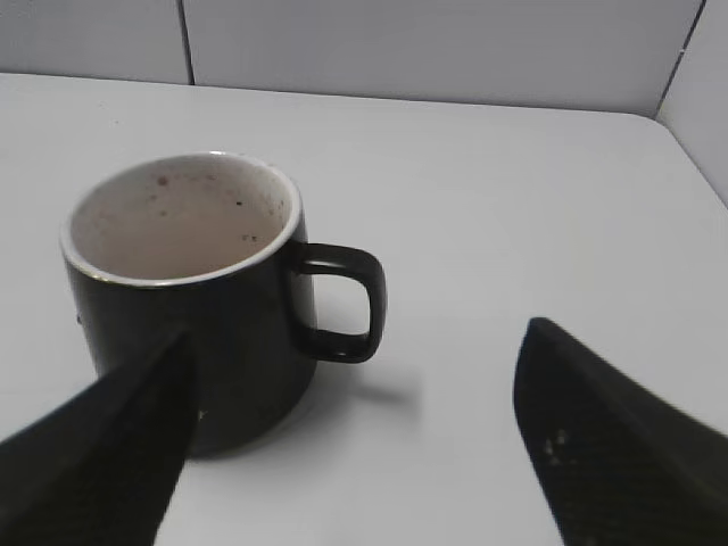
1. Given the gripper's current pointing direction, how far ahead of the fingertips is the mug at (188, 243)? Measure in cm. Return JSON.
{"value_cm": 12.5}
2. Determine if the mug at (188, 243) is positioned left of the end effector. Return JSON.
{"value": true}
